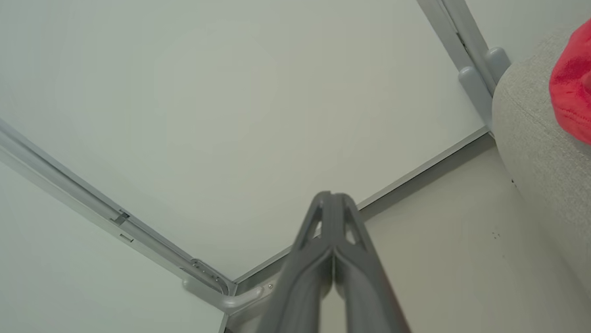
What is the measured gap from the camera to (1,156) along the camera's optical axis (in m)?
0.77

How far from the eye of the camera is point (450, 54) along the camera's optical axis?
663mm

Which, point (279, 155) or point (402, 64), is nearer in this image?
point (402, 64)

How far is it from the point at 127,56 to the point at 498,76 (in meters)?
0.81

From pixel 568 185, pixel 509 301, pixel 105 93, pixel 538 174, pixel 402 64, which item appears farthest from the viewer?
pixel 105 93

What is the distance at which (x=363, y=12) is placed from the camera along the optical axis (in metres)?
0.64

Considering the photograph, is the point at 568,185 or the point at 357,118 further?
the point at 357,118

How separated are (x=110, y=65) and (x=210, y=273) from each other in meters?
0.68

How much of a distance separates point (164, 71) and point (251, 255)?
0.59 metres

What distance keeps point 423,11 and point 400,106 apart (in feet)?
0.66

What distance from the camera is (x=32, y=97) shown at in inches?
31.78

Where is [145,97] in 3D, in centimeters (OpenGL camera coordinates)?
(-35.0, 16.1, -78.3)

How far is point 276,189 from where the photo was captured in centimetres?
88.7

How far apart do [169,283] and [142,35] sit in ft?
2.08

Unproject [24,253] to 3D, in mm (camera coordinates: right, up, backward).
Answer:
(-566, -181, -692)

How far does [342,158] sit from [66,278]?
2.244ft

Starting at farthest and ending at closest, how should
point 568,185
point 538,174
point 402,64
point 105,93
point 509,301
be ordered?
point 105,93, point 402,64, point 509,301, point 538,174, point 568,185

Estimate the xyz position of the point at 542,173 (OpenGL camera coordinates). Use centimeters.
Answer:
(24.6, -0.7, -29.8)

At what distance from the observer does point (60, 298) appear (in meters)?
0.69

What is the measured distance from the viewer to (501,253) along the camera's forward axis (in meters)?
0.57

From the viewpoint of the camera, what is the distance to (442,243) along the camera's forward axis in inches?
26.84

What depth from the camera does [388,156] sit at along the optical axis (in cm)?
80.1
